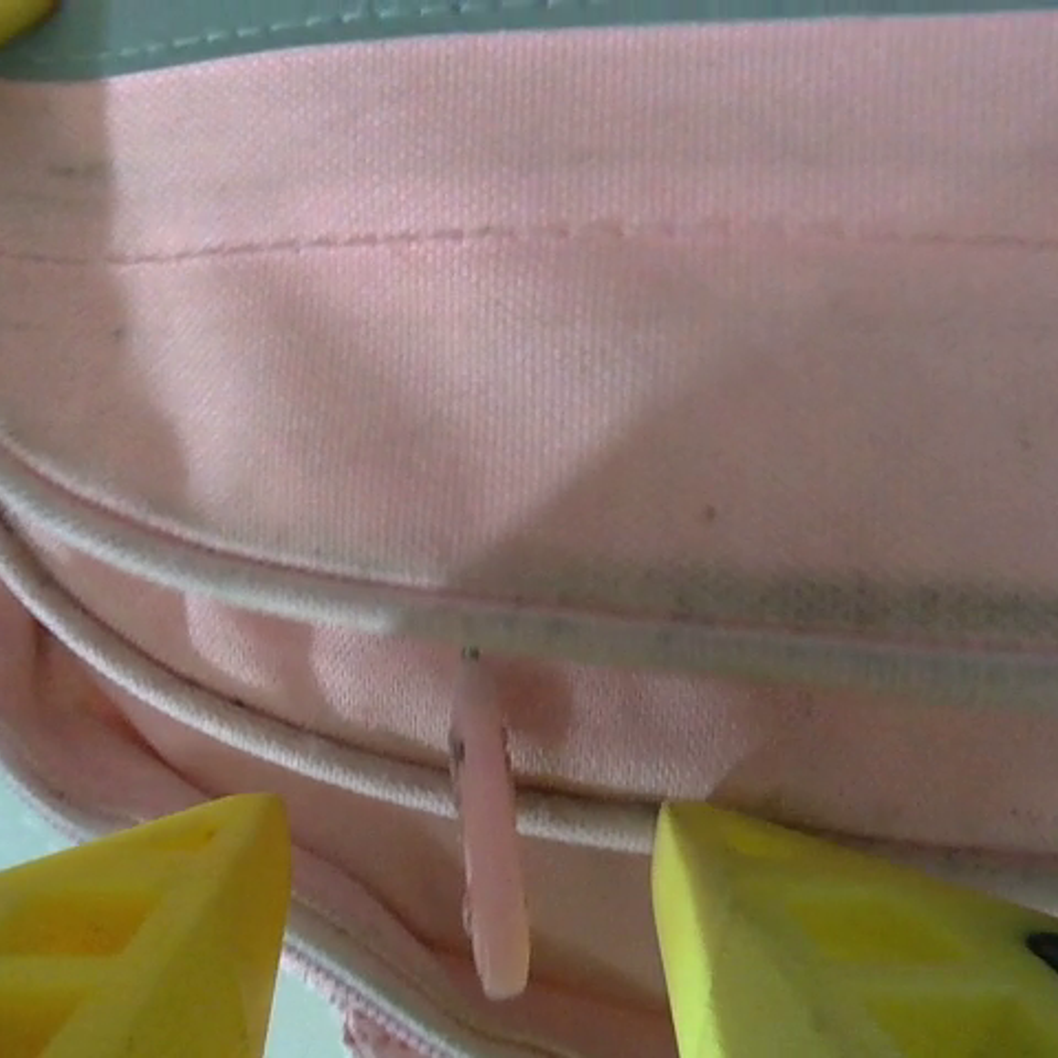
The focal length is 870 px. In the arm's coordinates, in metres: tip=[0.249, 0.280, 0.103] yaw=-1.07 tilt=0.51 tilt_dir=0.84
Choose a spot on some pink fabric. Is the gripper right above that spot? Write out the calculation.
Pink fabric: at (724, 351)
Going straight down, the gripper lands at: (475, 838)
Gap right in the picture ≈ 0.025 m
Gap up in the picture ≈ 0.049 m
Picture right, in the arm's axes = (cos(yaw), sin(yaw)) = (cos(-1.07), sin(-1.07)) = (0.480, -0.877)
Picture up, in the arm's axes = (-sin(yaw), cos(yaw)) = (0.877, 0.480)
Move = gap right × picture right + gap up × picture up = 0.025 × (0.480, -0.877) + 0.049 × (0.877, 0.480) = (0.055, 0.002) m
New position = tip + move = (0.249, 0.280) + (0.055, 0.002) = (0.304, 0.282) m
Length of the move = √(0.055² + 0.002²) = 0.055 m
Lined up (within 0.02 m)? 0.055 ≥ 0.02, so no
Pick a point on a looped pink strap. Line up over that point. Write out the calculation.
Looped pink strap: at (494, 904)
Going straight down, the gripper lands at: (475, 838)
Gap right in the picture ≈ 0.003 m
Gap up in the picture ≈ -0.005 m
Picture right, in the arm's axes = (cos(yaw), sin(yaw)) = (cos(-1.07), sin(-1.07)) = (0.480, -0.877)
Picture up, in the arm's axes = (-sin(yaw), cos(yaw)) = (0.877, 0.480)
Move = gap right × picture right + gap up × picture up = 0.003 × (0.480, -0.877) + (-0.005) × (0.877, 0.480) = (-0.003, -0.005) m
New position = tip + move = (0.249, 0.280) + (-0.003, -0.005) = (0.246, 0.275) m
Length of the move = √((-0.003)² + (-0.005)²) = 0.006 m
Already lined up (within 0.02 m)? 0.006 < 0.02, so yes
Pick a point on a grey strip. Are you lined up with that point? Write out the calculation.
Grey strip: at (93, 38)
Going straight down, the gripper lands at: (475, 838)
Gap right in the picture ≈ -0.040 m
Gap up in the picture ≈ 0.086 m
Picture right, in the arm's axes = (cos(yaw), sin(yaw)) = (cos(-1.07), sin(-1.07)) = (0.480, -0.877)
Picture up, in the arm's axes = (-sin(yaw), cos(yaw)) = (0.877, 0.480)
Move = gap right × picture right + gap up × picture up = -0.040 × (0.480, -0.877) + 0.086 × (0.877, 0.480) = (0.056, 0.076) m
New position = tip + move = (0.249, 0.280) + (0.056, 0.076) = (0.305, 0.356) m
Length of the move = √(0.056² + 0.076²) = 0.094 m
Lined up (within 0.02 m)? 0.094 ≥ 0.02, so no
